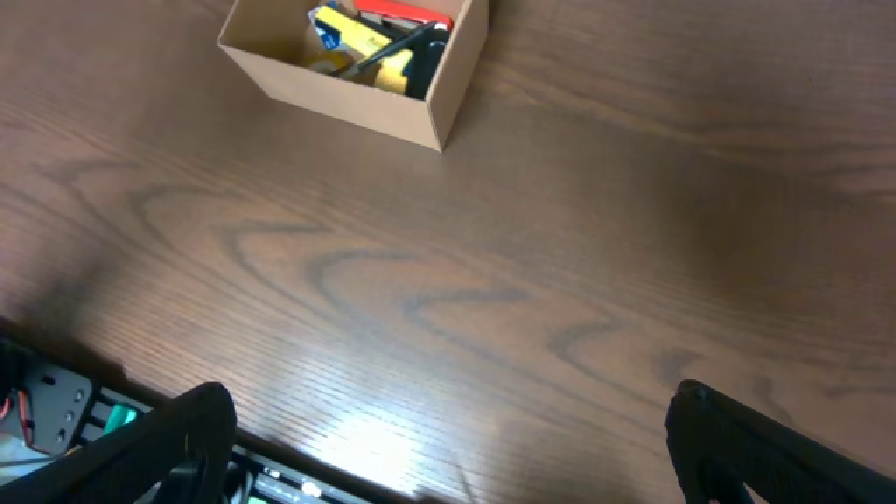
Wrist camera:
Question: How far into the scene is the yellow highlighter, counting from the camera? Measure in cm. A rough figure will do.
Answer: Close to 44 cm.

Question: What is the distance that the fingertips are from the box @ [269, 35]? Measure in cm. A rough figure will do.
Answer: About 44 cm from the box.

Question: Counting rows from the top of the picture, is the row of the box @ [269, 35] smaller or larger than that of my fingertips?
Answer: The row number is smaller for the box @ [269, 35].

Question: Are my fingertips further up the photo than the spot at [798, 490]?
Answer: Yes.

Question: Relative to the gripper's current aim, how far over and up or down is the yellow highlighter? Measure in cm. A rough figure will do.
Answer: You'd go 8 cm to the left and 8 cm up.

